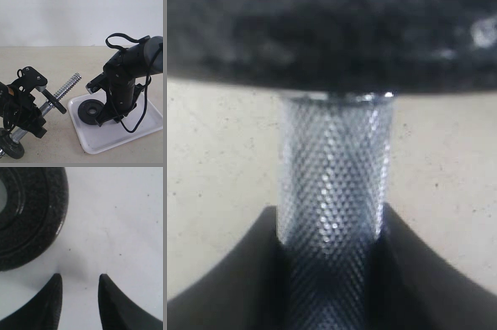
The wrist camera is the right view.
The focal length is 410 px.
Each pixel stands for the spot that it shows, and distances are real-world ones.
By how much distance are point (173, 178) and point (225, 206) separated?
0.03m

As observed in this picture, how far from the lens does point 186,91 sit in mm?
193

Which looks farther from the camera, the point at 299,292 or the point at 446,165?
the point at 446,165

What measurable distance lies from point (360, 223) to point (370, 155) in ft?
0.06

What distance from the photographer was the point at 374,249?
10.9 cm

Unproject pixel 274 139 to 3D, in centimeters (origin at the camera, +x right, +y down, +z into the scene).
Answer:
(-2.7, -1.2, 19.2)

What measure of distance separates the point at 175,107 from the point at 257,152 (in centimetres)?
4.4

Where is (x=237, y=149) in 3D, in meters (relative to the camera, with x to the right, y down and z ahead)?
(-0.044, -0.007, 0.191)

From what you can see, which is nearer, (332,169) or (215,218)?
(332,169)

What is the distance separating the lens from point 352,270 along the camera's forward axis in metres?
0.11

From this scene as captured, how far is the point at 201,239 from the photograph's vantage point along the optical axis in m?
0.19

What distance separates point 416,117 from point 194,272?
124mm

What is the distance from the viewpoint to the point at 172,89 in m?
0.19

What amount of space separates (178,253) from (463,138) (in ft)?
0.46

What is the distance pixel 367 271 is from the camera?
109 millimetres

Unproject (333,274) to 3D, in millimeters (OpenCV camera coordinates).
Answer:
(0, 28, 106)

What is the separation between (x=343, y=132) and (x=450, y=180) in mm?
110

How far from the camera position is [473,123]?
7.62 inches

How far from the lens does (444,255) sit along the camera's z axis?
0.616 feet

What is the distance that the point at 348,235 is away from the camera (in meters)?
0.10

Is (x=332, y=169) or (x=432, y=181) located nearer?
(x=332, y=169)
